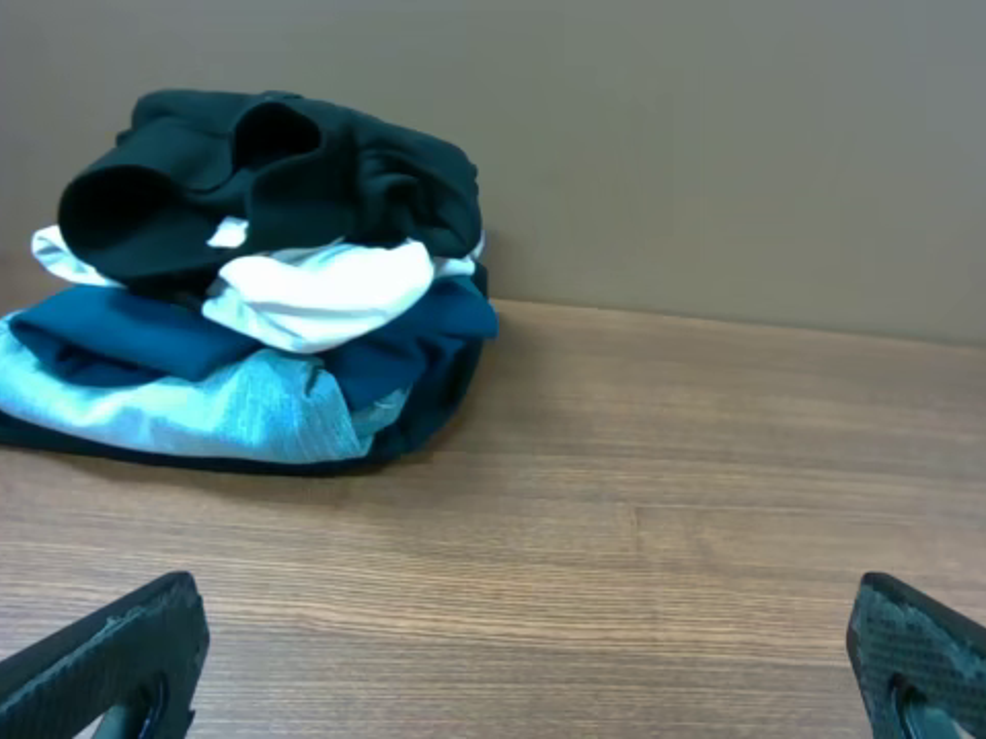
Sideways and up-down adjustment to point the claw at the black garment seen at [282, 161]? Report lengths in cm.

12.3 to the left and 2.1 up

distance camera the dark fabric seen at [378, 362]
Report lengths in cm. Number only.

36.5

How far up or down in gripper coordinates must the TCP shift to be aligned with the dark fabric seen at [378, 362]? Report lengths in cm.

8.4 down

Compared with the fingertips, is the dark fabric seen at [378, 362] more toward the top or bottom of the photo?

top

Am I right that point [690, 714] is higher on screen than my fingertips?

no

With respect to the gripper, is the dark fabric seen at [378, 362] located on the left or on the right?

left

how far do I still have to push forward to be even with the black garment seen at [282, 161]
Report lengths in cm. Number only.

26.8

